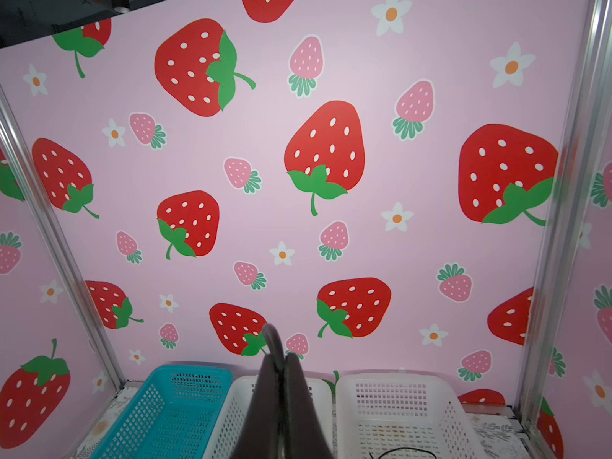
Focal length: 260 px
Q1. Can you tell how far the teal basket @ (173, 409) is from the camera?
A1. 0.734 m

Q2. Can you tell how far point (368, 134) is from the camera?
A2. 0.527 m

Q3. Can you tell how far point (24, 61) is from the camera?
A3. 0.535 m

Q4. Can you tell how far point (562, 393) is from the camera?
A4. 0.589 m

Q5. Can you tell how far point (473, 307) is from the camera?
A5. 0.631 m

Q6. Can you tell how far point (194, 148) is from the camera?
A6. 0.572 m

